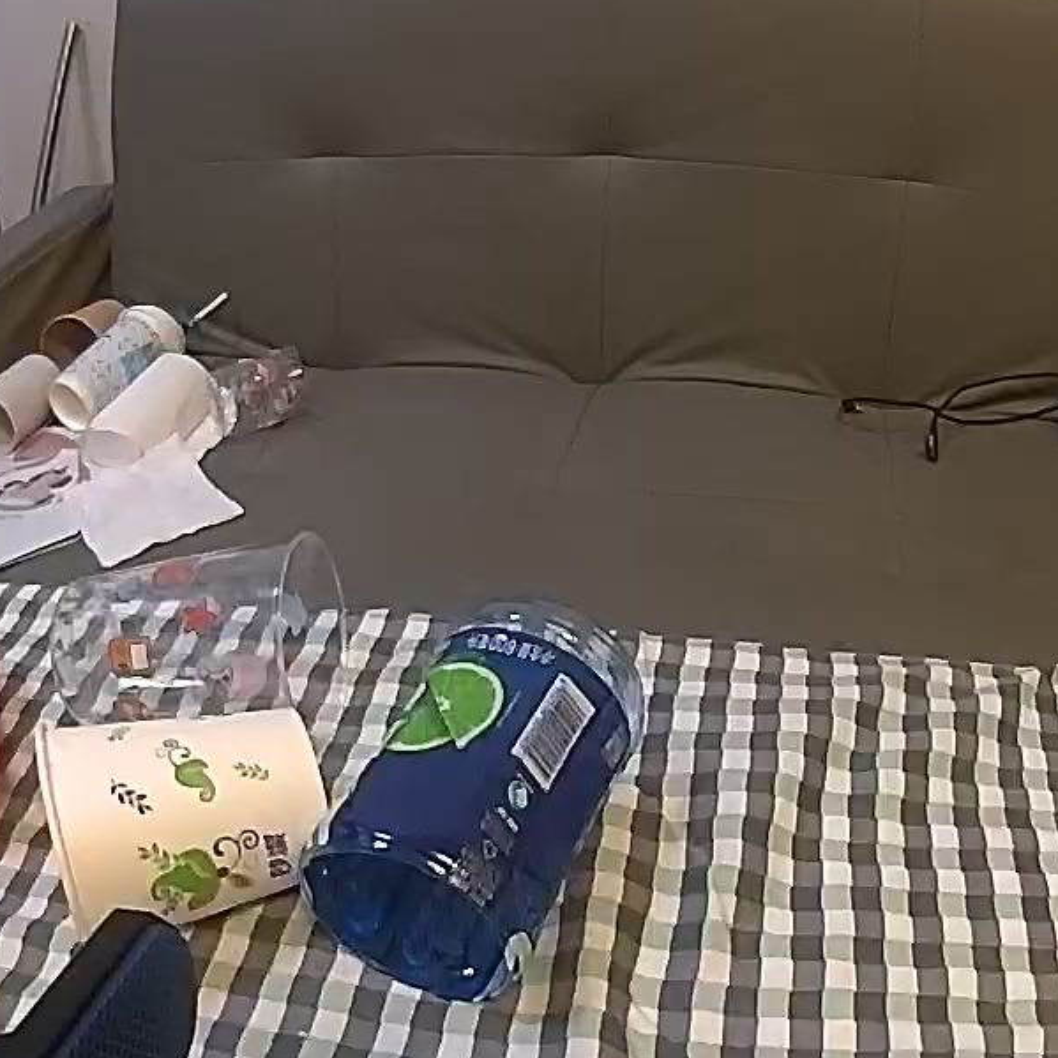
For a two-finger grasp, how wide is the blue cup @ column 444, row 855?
roughly 6.1 centimeters

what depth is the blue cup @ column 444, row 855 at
roughly 26.0 centimeters

